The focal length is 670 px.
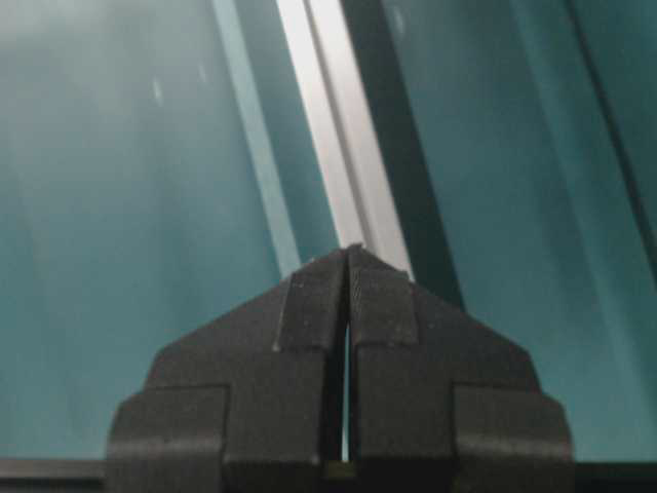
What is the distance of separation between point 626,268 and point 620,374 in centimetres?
5.5

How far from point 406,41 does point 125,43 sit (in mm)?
160

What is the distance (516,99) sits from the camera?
14.10 inches

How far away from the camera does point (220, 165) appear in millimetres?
376

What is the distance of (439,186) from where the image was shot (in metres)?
0.362

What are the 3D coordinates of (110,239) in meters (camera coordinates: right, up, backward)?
(-0.122, 0.009, -0.380)

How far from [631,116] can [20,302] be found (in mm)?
353

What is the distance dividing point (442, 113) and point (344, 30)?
0.228 ft

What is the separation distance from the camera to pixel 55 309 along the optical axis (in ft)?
1.251

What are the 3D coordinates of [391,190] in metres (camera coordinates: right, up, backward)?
(0.037, 0.036, -0.364)

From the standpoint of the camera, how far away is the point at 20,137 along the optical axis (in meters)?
0.389

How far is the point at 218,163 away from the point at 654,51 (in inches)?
9.50

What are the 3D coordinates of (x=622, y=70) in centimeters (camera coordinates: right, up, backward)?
(15.8, 9.8, -35.2)

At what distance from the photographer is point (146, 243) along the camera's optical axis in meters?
0.378

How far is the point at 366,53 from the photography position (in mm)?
367

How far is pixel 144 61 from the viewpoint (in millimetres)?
383

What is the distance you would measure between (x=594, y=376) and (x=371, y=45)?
21.3 cm

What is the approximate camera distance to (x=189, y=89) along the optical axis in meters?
0.380
